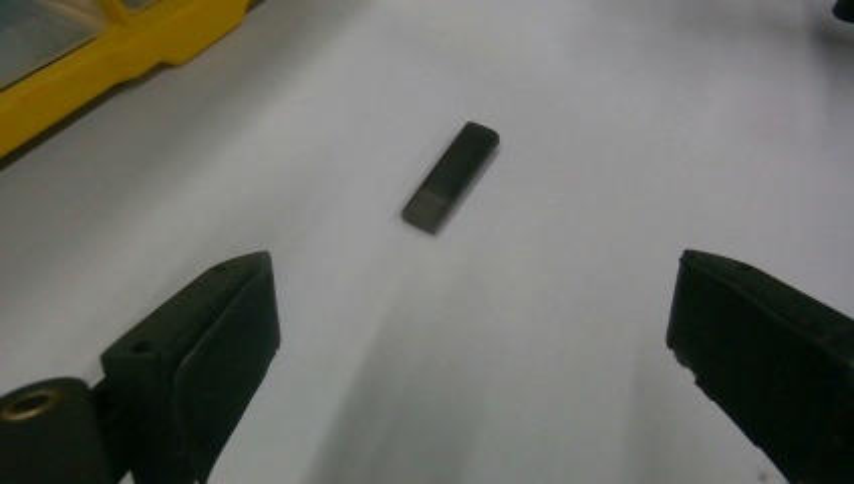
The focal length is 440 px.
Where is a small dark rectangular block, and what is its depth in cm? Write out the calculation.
Position in the image: (428, 208)
Edges: (435, 165), (466, 188)
Apparent size = sqrt((466 - 435)**2 + (188 - 165)**2) = 39 px
Actual size ~ 1.7 cm
Depth = focal length * actual size / apparent size = 440 * 1.7 / 39 = 19.2 cm
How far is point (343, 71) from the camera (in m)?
0.238
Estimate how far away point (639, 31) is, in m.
0.279
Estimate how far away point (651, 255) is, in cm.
18.4
